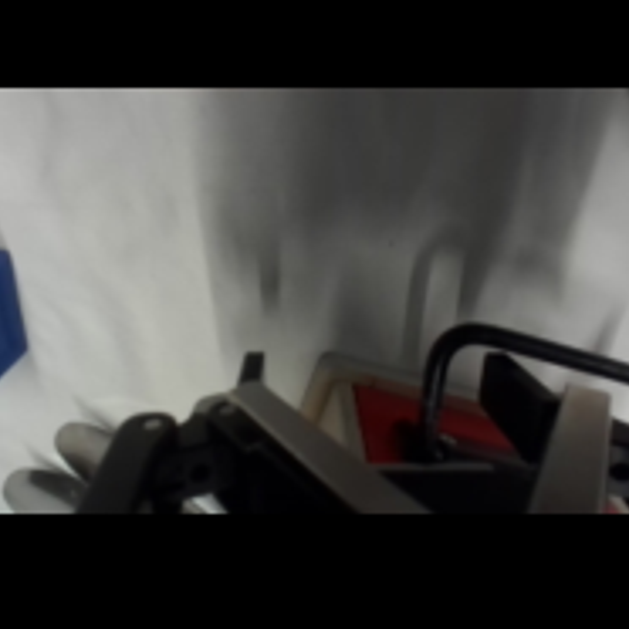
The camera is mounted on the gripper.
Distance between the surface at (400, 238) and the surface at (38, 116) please ~14.6 cm.
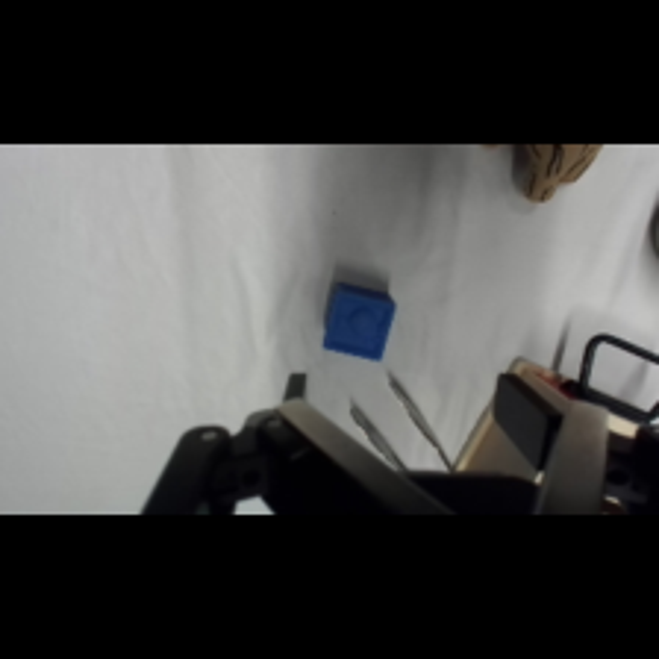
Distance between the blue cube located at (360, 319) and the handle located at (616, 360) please ~28.0 cm.
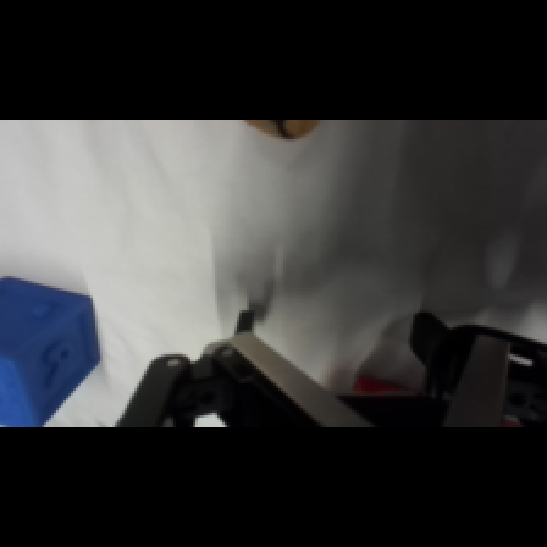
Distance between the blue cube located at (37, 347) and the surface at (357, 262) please ~15.5 cm.
